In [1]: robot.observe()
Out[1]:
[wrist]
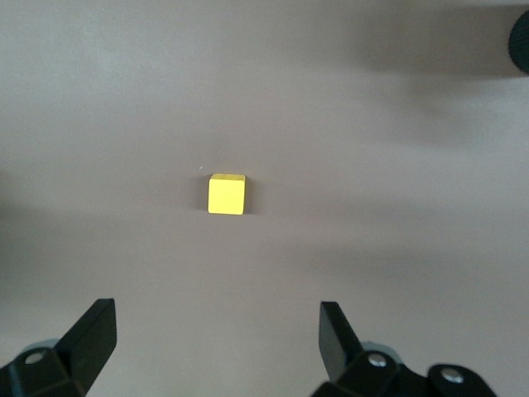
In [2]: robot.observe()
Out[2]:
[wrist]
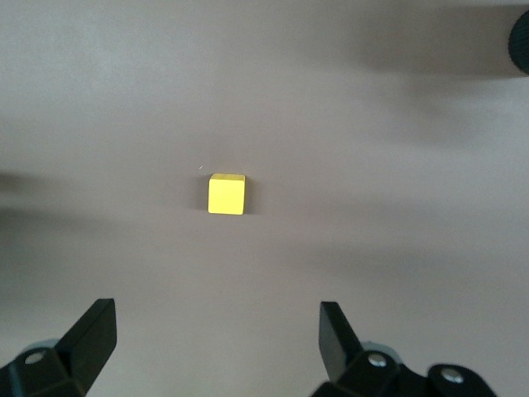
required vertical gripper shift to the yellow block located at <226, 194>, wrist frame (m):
0.007 up
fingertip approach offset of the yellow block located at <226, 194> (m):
0.326
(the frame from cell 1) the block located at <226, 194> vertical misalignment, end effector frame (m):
0.007 up
